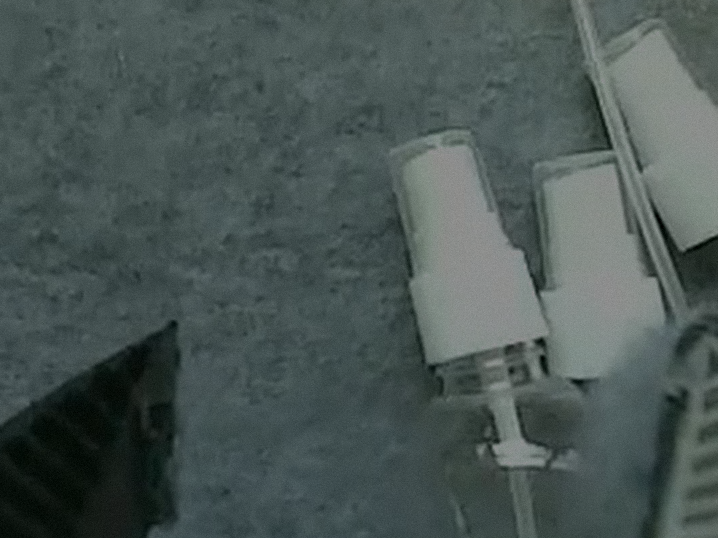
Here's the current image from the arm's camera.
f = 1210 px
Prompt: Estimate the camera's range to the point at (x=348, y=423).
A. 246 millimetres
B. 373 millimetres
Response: A

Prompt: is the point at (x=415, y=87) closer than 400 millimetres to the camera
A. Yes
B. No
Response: A

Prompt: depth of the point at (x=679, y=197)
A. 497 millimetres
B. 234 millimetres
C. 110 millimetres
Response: B

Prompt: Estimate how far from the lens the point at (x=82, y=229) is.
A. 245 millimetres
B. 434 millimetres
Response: A

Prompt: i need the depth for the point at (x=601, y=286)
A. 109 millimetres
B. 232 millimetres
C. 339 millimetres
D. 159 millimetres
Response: B

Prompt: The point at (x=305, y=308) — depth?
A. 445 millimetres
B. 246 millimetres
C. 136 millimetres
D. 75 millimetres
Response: B

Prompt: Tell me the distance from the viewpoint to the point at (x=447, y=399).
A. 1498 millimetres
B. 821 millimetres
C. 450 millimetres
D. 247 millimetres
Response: D

